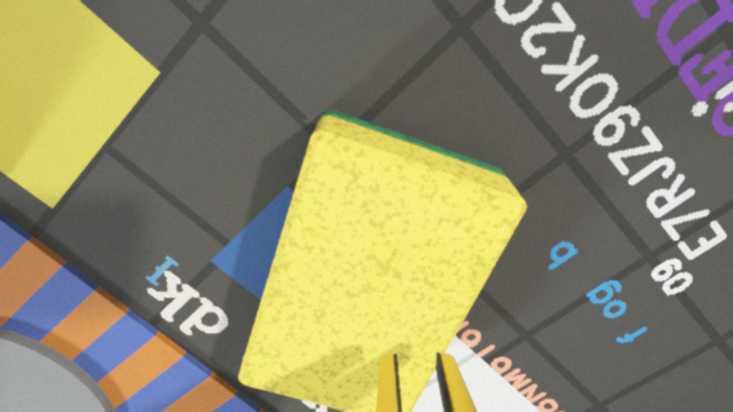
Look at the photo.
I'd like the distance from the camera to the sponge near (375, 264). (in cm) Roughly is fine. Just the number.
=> 12
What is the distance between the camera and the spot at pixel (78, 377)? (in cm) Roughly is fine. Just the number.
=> 16
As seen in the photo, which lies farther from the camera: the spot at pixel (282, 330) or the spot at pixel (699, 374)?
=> spot at pixel (699, 374)
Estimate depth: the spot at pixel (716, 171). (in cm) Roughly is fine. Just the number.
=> 13
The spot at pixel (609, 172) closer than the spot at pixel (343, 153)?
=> no
